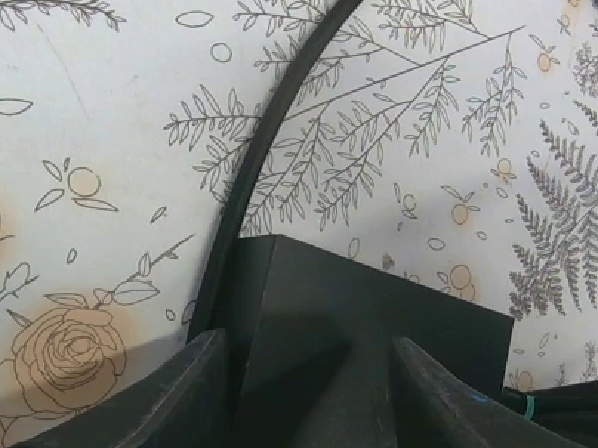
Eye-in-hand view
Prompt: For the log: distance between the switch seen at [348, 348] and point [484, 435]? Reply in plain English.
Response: Straight line: 0.078 m.

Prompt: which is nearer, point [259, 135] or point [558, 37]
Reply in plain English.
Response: Point [259, 135] is nearer the lens.

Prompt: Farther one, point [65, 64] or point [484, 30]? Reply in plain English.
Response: Point [484, 30] is the farther one.

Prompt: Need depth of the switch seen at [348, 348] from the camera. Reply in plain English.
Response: Estimated at 0.157 m.

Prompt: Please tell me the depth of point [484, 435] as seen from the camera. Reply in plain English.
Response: Point [484, 435] sits about 0.080 m away.

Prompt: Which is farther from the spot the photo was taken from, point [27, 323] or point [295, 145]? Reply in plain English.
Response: Point [295, 145], I'd say.

